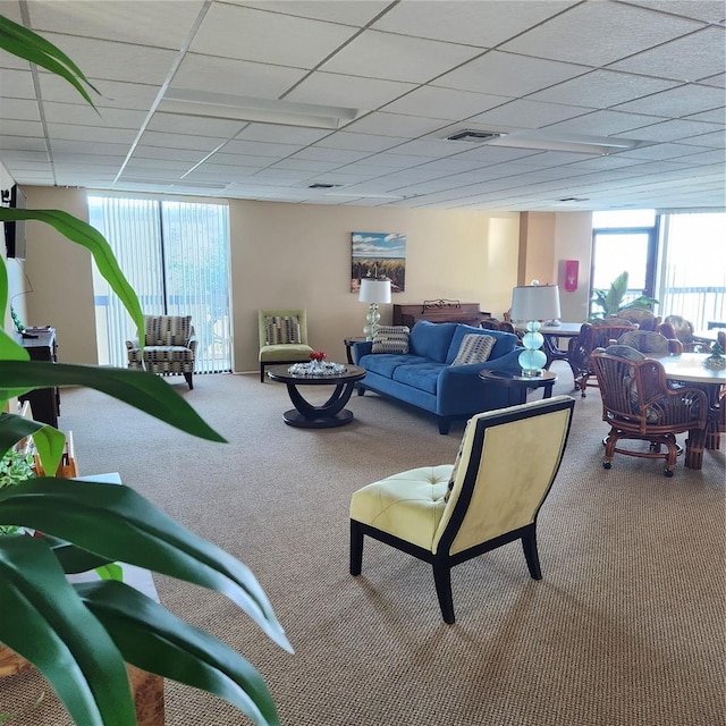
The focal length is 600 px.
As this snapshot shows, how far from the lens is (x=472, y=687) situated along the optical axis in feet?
7.16

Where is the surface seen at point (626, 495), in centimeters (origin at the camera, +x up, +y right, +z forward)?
(-89, 178, 409)

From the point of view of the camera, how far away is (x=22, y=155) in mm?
5297

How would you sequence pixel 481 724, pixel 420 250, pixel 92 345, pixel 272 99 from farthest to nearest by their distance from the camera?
pixel 420 250, pixel 92 345, pixel 272 99, pixel 481 724

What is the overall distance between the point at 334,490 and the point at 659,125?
3.35 m

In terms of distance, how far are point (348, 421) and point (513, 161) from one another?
9.34 ft

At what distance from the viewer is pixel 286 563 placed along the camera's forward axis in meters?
3.11

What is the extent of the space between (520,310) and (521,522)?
2.80 m

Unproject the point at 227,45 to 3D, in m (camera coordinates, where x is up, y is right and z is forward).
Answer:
(1.44, -0.62, 2.75)

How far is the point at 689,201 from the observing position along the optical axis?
8.84m

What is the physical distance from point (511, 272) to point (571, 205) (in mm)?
1593

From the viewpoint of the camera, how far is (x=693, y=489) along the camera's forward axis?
420cm

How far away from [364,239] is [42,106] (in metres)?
5.91

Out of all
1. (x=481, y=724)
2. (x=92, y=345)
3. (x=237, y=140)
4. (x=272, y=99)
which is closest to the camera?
(x=481, y=724)

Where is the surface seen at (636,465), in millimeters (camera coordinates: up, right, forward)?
(-803, 2143, 4730)

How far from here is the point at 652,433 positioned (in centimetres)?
460

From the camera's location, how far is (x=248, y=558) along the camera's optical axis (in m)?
3.15

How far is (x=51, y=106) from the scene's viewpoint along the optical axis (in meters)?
3.68

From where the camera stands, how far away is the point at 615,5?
2.32m

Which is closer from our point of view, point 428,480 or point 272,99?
point 428,480

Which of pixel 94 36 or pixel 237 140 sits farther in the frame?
pixel 237 140

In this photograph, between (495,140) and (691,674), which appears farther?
(495,140)

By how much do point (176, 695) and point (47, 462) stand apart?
188cm
